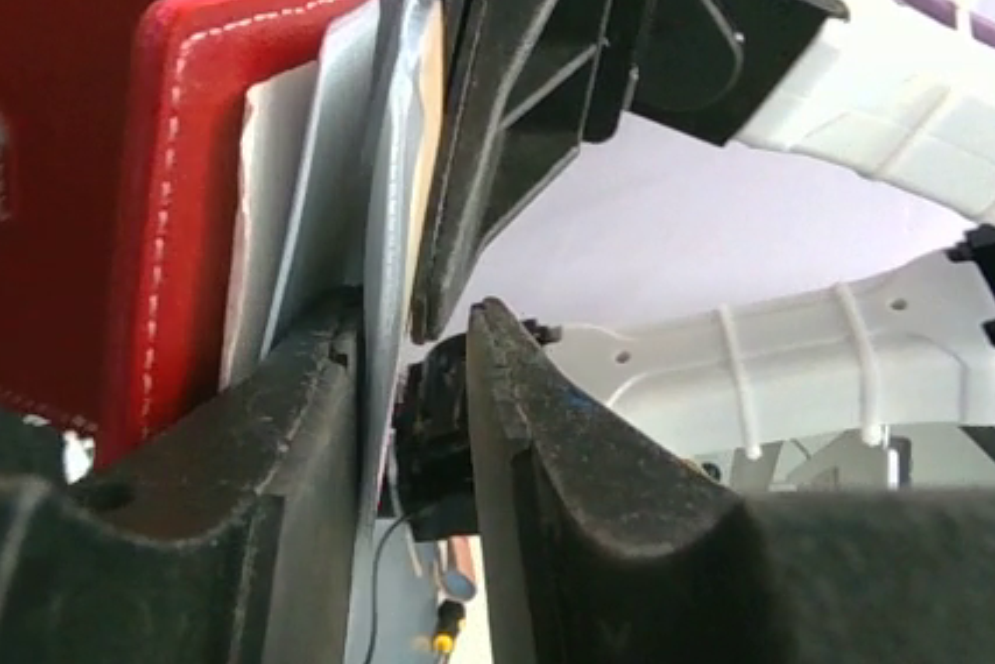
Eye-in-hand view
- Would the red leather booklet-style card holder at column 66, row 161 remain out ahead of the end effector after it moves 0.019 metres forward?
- Yes
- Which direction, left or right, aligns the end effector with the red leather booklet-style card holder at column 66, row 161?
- Left
